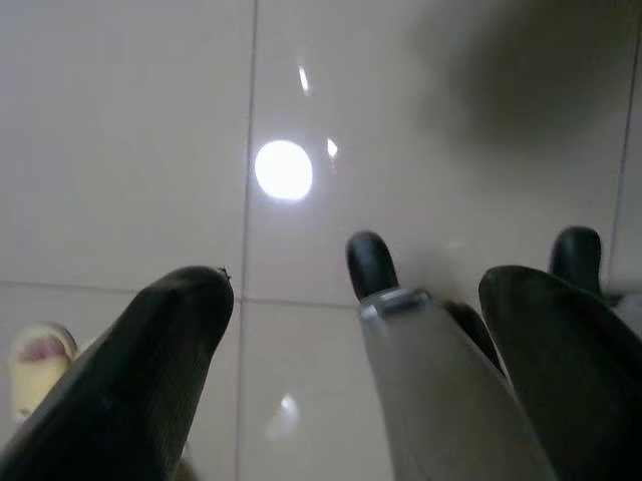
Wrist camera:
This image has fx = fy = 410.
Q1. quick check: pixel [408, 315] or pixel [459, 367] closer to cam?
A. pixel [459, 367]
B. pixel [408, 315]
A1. A.

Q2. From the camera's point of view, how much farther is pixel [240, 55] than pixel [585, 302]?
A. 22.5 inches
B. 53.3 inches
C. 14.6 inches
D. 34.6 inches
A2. A.

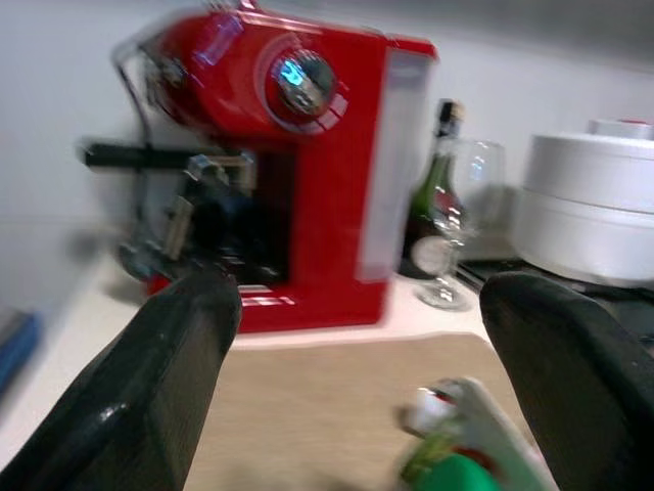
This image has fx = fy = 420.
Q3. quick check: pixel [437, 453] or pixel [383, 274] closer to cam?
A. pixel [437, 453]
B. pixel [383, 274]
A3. A.

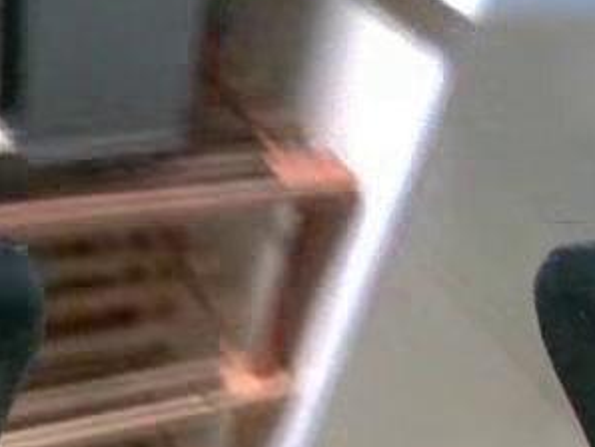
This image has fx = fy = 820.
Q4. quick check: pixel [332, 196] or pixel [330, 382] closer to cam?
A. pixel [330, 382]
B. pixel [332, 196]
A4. B.

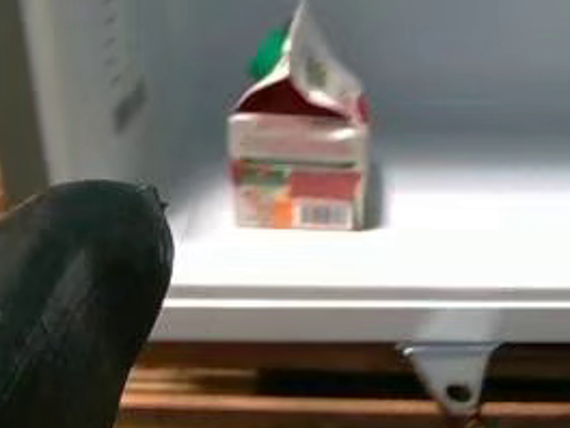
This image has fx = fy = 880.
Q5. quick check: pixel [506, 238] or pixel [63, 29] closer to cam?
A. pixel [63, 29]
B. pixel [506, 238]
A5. A.

